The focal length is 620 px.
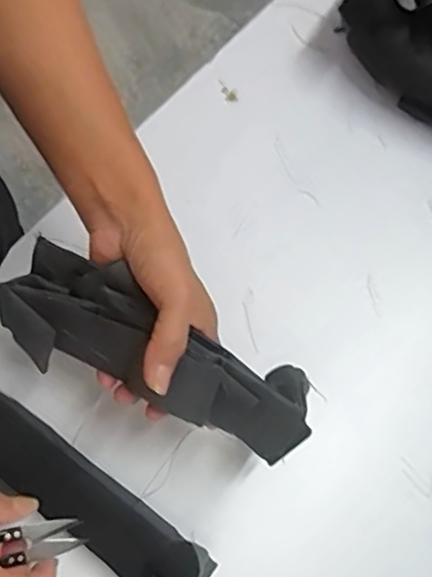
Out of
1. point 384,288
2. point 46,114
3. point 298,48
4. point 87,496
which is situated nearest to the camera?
point 46,114

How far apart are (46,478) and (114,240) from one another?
169 millimetres

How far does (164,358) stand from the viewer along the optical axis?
13.18 inches

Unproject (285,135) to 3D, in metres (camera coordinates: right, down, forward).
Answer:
(0.057, -0.130, 0.562)

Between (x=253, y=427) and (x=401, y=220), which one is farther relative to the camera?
(x=401, y=220)

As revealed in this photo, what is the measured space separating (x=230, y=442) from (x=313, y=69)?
1.178 ft

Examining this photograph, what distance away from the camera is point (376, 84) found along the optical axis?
589mm

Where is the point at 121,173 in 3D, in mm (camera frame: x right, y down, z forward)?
(-54, -64, 354)

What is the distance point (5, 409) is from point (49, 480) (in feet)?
0.19

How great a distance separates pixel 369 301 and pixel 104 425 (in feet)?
0.74

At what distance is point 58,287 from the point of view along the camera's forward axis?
37.1 cm

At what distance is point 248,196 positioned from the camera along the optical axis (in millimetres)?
540

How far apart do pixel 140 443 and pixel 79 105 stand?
22.6cm

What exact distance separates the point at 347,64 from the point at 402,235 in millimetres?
179

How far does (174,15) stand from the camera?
5.832 feet

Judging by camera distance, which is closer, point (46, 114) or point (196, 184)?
point (46, 114)

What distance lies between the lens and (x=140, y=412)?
43.7cm

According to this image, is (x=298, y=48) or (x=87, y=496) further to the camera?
(x=298, y=48)

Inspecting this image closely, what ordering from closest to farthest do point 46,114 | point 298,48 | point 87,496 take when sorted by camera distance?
1. point 46,114
2. point 87,496
3. point 298,48

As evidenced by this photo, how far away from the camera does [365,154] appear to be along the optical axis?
1.823 ft

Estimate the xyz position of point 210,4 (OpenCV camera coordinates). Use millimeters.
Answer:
(-25, -800, 1872)

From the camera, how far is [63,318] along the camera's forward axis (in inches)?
14.43

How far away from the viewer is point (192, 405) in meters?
0.36
